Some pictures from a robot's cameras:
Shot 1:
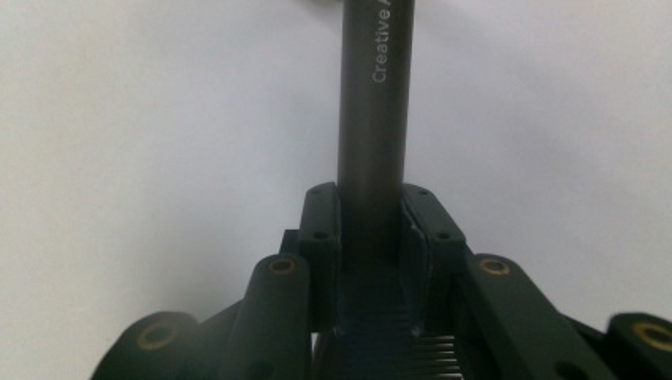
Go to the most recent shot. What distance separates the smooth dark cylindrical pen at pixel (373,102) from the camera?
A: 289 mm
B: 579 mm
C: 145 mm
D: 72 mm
D

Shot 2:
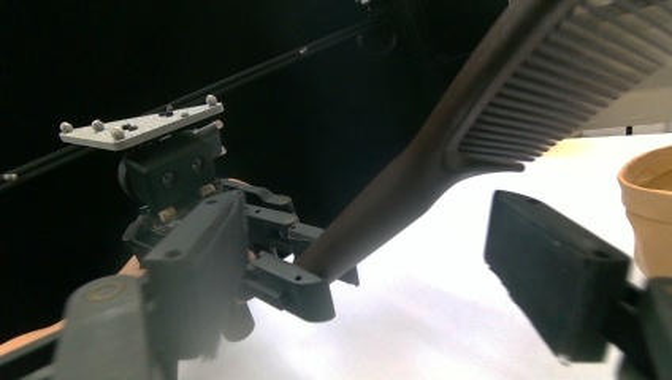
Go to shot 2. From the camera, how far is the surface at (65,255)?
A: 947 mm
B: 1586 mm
A

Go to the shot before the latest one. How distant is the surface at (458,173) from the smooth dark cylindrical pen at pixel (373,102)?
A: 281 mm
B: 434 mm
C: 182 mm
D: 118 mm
D

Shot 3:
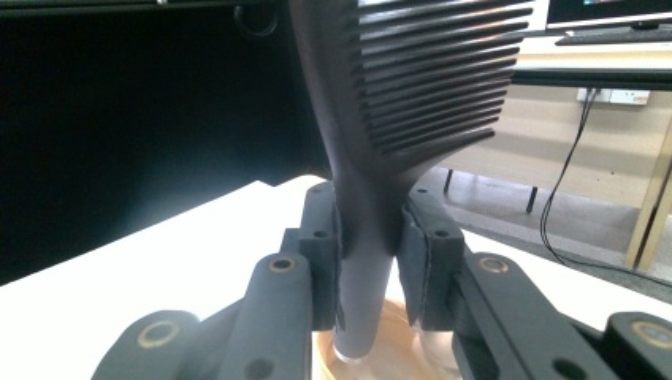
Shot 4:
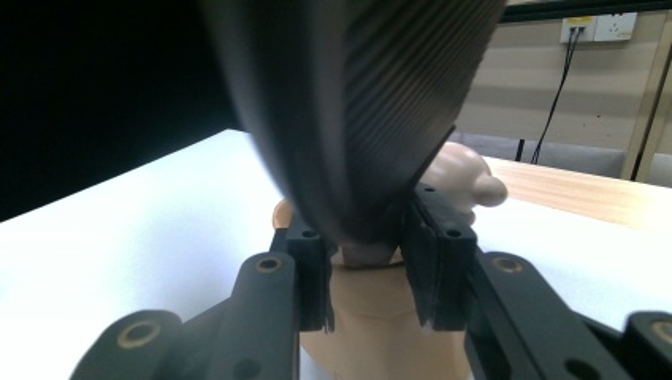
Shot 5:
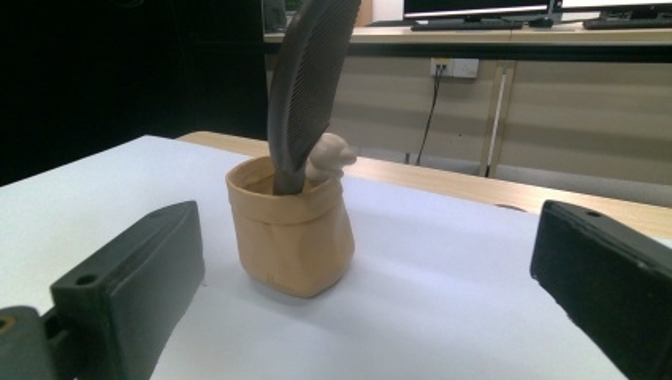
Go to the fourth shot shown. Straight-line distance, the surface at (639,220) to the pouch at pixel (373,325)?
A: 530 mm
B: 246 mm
B

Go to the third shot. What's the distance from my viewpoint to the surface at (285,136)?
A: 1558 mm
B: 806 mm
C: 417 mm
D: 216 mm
A

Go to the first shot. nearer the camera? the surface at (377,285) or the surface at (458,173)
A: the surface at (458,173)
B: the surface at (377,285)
B

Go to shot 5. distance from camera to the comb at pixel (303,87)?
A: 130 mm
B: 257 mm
A

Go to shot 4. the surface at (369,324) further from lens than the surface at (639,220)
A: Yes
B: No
B

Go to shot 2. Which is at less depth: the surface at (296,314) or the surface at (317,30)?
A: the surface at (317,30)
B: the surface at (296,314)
B

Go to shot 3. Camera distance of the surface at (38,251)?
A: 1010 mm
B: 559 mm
A

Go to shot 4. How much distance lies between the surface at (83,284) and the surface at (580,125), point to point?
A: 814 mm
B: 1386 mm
B

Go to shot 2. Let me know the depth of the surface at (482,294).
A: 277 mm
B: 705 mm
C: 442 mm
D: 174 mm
A

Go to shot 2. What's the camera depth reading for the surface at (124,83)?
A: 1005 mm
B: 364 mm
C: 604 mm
A

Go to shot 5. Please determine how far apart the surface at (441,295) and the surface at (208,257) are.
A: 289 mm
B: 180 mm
B

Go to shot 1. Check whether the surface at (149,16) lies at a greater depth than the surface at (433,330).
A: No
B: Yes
B

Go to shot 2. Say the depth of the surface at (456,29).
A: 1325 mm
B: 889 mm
A

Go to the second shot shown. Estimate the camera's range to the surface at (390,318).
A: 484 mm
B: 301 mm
B

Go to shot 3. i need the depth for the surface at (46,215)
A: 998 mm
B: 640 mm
A

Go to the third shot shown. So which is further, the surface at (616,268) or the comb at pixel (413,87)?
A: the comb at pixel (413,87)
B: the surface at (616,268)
B

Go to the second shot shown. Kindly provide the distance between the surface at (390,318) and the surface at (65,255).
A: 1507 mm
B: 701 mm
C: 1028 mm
C

